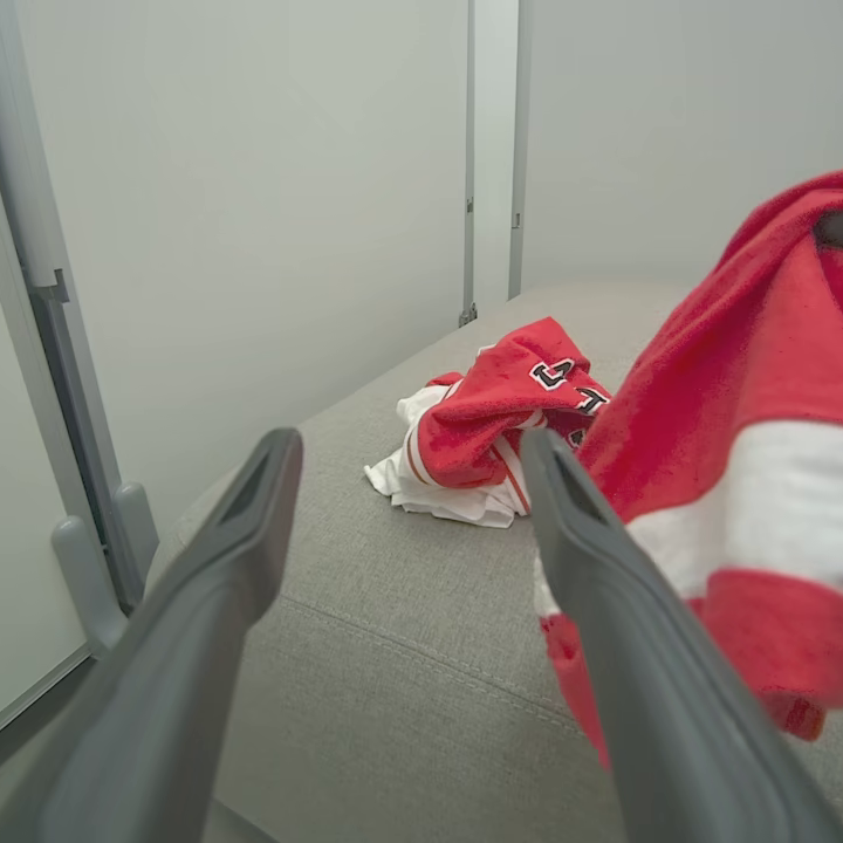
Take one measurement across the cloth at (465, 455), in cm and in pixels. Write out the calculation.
Physical size: about 16.3 cm
Edges: (392, 503), (590, 375)
Size in the image = sqrt((590 - 392)^2 + (503 - 375)^2) = 236 px
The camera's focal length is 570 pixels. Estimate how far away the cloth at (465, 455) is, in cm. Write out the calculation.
Distance = focal length * physical size / size in the image = 570 * 16.3 / 236 = 39.4 cm
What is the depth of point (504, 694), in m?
0.303
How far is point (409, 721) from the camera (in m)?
0.321
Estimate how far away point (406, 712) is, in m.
0.322
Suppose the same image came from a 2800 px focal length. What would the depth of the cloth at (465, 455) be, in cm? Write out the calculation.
Distance = focal length * physical size / size in the image = 2800 * 16.3 / 236 = 193.4 cm
